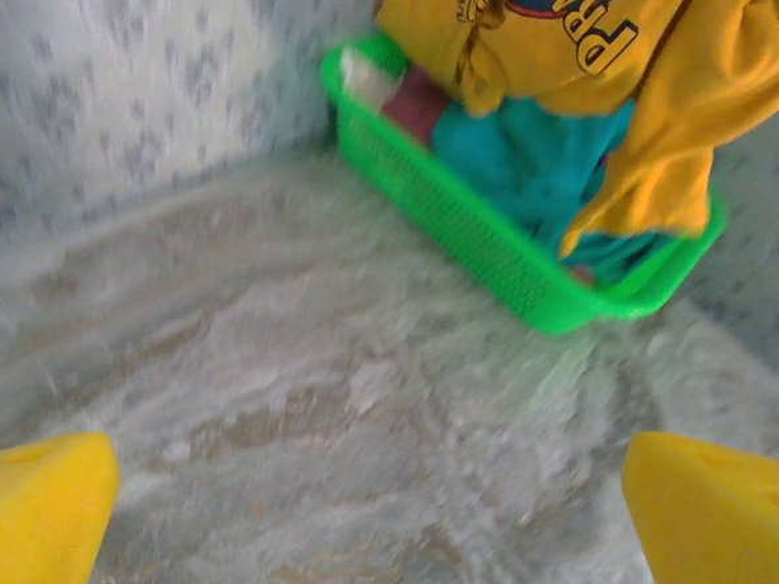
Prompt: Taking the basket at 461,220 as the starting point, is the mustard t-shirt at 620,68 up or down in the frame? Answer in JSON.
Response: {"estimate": "up"}

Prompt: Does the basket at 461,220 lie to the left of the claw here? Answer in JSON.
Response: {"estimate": false}

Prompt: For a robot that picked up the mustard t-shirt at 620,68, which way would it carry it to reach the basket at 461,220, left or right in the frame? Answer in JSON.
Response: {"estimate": "left"}

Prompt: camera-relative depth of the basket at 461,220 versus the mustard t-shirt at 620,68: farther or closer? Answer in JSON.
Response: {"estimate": "farther"}

